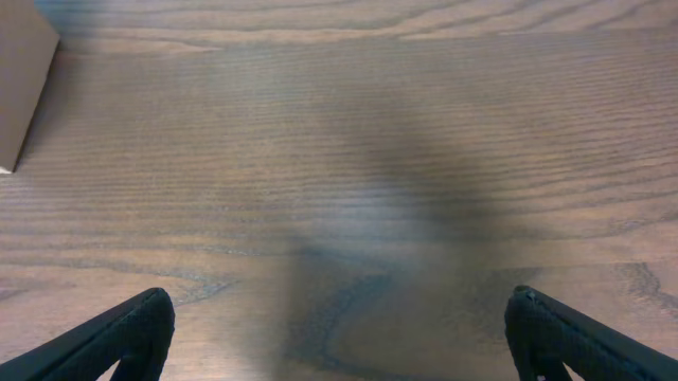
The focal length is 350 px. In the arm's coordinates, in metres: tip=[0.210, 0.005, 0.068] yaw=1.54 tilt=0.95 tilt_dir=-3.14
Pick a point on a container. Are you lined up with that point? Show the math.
Container: at (22, 85)
Where the gripper would land if lowered straight down: (342, 344)
Error right in the image ≈ -0.216 m
Error up in the image ≈ 0.156 m
Image right, in the arm's axes = (cos(yaw), sin(yaw)) = (cos(1.54), sin(1.54)) = (0.031, 1.000)
Image up, in the arm's axes = (-sin(yaw), cos(yaw)) = (-1.000, 0.031)
Move = error right × image right + error up × image up = -0.216 × (0.031, 1.000) + 0.156 × (-1.000, 0.031) = (-0.163, -0.211) m
Target = tip + move = (0.210, 0.005) + (-0.163, -0.211) = (0.047, -0.206) m
Distance to move = √((-0.163)² + (-0.211)²) = 0.267 m
Lined up (within 0.02 m)? 0.267 ≥ 0.02, so no
